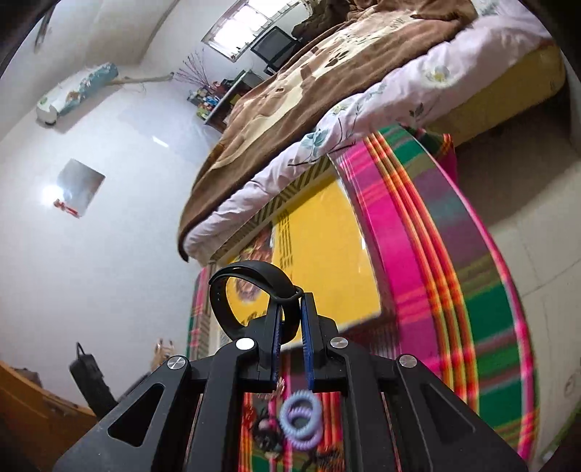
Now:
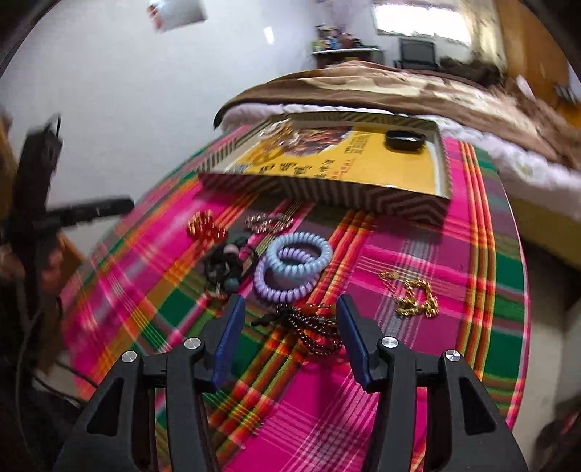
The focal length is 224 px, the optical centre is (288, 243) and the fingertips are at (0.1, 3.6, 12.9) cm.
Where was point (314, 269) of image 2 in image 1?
[315, 425]
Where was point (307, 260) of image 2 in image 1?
[307, 415]
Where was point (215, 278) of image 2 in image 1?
[263, 447]
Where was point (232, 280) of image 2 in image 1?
[276, 445]
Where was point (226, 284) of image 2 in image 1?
[274, 448]
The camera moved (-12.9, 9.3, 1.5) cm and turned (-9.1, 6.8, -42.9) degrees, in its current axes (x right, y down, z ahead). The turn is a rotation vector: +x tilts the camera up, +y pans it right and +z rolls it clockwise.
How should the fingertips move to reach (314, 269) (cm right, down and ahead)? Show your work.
In image 1: (315, 425)
Lens distortion: too large to triangulate
Depth by eye ≈ 16.4 cm
Right of the camera = (x - centre x) · depth / focal length = (314 - 288) · 16.4 / 224 = 1.9 cm
Down from the camera = (y - centre y) · depth / focal length = (269 - 243) · 16.4 / 224 = 1.9 cm
Offset = (right, down, depth) - fingertips = (1.9, 1.9, 16.4) - (0.1, 3.6, 12.9) = (1.8, -1.7, 3.5) cm
Would the fingertips close on that exact spot? no
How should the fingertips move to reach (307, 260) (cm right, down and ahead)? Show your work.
In image 1: (307, 415)
Lens distortion: too large to triangulate
Depth by eye ≈ 17.9 cm
Right of the camera = (x - centre x) · depth / focal length = (307 - 288) · 17.9 / 224 = 1.5 cm
Down from the camera = (y - centre y) · depth / focal length = (260 - 243) · 17.9 / 224 = 1.4 cm
Offset = (right, down, depth) - fingertips = (1.5, 1.4, 17.9) - (0.1, 3.6, 12.9) = (1.4, -2.2, 5.0) cm
Would the fingertips close on that exact spot? no
